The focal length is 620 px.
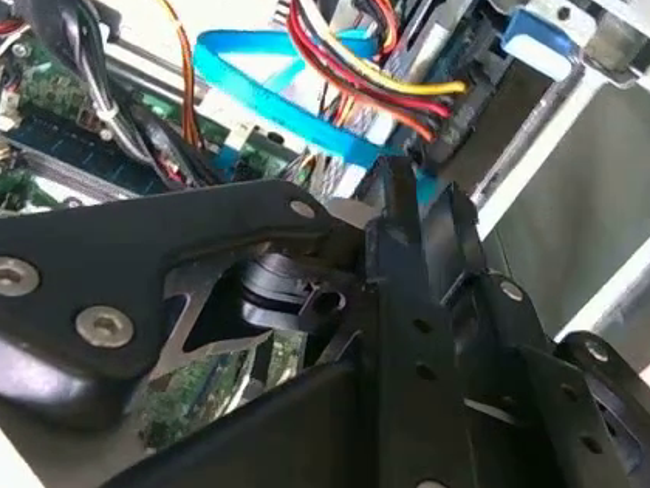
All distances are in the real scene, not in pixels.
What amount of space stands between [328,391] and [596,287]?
0.166 meters

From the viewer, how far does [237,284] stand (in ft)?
0.347

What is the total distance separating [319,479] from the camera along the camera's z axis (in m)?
0.068

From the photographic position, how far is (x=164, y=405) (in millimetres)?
432

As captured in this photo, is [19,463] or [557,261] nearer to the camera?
[19,463]

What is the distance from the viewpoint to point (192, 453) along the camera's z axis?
65 millimetres

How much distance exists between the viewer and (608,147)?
0.773 ft

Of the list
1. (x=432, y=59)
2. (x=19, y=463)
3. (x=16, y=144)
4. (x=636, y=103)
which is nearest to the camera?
(x=19, y=463)

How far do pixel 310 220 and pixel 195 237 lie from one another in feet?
0.081

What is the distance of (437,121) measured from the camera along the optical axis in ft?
0.508

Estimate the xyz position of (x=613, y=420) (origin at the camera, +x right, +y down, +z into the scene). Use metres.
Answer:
(0.051, 0.031, 0.104)

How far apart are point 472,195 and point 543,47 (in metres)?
0.048

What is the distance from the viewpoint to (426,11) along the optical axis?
190 millimetres

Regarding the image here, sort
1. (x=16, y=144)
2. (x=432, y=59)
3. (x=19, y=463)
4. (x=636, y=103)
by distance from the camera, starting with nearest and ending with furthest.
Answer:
1. (x=19, y=463)
2. (x=432, y=59)
3. (x=636, y=103)
4. (x=16, y=144)

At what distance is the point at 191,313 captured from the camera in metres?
0.097

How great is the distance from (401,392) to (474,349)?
0.134ft

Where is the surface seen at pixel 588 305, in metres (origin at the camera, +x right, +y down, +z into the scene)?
(0.077, 0.018, 0.173)

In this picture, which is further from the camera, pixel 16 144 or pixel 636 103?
pixel 16 144

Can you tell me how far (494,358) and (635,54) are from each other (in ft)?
0.311

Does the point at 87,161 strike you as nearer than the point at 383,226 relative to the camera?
No

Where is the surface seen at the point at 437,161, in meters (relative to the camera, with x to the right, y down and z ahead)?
(0.031, -0.022, 0.165)

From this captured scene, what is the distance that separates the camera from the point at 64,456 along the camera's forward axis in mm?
65

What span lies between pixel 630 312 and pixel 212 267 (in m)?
0.127
